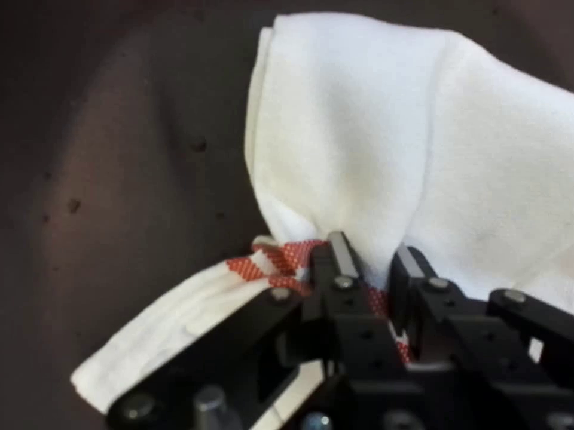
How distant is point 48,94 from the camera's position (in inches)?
6.00

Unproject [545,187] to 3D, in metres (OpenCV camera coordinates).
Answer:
(0.088, -0.010, 0.151)

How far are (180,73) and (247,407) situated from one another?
0.382 ft

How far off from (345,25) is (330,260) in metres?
0.079

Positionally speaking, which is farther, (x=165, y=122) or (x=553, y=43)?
(x=553, y=43)

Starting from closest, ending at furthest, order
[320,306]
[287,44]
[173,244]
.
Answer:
[320,306] < [287,44] < [173,244]

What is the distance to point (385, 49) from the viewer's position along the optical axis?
0.481 feet

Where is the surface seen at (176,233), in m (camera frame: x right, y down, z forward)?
(-0.043, 0.007, 0.172)

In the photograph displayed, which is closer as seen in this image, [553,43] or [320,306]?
[320,306]

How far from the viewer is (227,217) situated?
0.573 ft

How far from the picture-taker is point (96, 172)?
161 millimetres

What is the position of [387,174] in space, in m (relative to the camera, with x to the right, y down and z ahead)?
(0.034, -0.014, 0.148)

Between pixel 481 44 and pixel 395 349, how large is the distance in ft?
0.468

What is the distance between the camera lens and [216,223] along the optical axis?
0.572 ft

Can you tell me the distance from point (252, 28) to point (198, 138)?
4.5 cm

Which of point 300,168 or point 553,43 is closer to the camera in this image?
point 300,168

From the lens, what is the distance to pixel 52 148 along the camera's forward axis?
15.6cm

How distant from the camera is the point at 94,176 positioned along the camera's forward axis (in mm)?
161

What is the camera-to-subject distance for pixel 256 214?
0.577 ft

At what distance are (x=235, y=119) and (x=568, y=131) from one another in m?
0.115

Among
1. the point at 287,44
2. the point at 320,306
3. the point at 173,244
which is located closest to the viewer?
the point at 320,306

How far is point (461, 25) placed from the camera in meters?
0.177

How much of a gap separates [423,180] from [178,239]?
0.311 feet
